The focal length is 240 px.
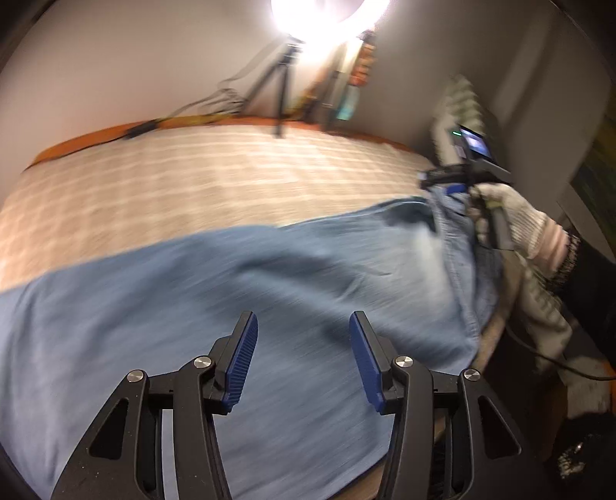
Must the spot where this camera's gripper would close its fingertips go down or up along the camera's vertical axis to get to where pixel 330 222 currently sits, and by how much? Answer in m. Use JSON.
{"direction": "up", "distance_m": 0.071}

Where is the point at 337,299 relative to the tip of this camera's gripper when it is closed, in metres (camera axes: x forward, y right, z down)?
(0.064, 0.027, 0.002)

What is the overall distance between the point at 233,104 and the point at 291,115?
0.511 feet

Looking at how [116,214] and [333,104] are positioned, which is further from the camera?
[333,104]

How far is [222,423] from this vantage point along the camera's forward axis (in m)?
0.114

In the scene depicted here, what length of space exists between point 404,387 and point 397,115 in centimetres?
86.8

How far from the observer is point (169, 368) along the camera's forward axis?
0.407 feet

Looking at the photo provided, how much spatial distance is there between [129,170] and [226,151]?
152mm

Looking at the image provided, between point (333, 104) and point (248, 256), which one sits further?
point (333, 104)

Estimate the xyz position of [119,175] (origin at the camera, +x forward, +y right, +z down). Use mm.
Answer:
(232, -247, -106)

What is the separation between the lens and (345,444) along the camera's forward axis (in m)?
0.126

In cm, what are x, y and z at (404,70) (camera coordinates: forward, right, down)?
(53.4, 31.5, -59.0)

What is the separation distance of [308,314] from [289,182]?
7.96 inches

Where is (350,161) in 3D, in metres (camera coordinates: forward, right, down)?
(0.440, 0.090, -0.186)

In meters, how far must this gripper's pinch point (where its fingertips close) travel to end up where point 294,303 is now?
0.052

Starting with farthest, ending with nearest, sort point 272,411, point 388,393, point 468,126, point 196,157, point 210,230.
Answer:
point 468,126 → point 196,157 → point 210,230 → point 272,411 → point 388,393

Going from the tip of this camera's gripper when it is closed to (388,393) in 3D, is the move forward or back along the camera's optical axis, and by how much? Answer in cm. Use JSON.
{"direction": "back", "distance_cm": 6.8}

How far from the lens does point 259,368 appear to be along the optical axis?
0.471ft

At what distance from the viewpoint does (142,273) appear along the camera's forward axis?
15.9 centimetres

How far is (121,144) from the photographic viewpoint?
10.86 inches

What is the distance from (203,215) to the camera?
0.231 m

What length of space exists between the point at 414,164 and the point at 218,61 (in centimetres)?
59.2

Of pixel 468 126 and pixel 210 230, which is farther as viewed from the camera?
pixel 468 126

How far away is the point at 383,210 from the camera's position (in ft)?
0.990

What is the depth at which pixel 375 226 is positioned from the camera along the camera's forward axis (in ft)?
0.924

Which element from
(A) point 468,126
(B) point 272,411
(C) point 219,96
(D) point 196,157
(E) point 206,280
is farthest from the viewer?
(A) point 468,126

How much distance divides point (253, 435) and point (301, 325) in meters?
0.088
